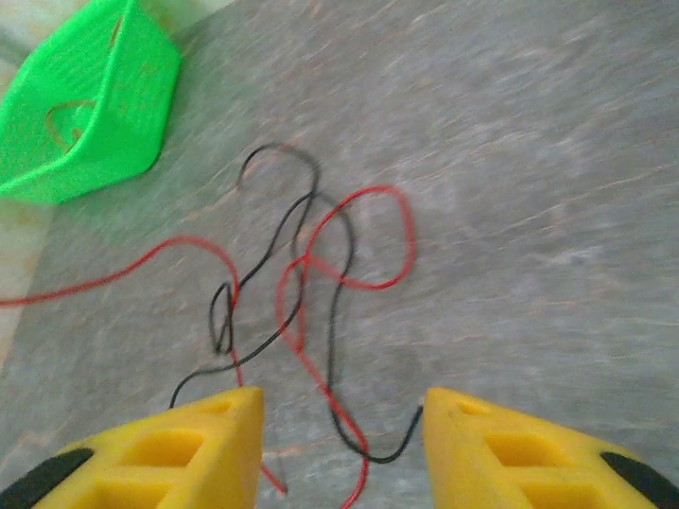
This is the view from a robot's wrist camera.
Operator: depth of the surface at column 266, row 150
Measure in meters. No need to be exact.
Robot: Depth: 0.42 m.
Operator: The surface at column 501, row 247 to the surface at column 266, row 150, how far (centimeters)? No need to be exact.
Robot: About 26 cm apart.
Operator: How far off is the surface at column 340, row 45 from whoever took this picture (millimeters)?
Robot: The depth is 402 mm.
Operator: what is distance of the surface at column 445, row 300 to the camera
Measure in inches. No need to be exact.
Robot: 11 in or so.
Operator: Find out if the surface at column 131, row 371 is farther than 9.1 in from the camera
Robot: yes
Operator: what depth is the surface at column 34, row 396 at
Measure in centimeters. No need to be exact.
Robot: 53 cm, roughly.
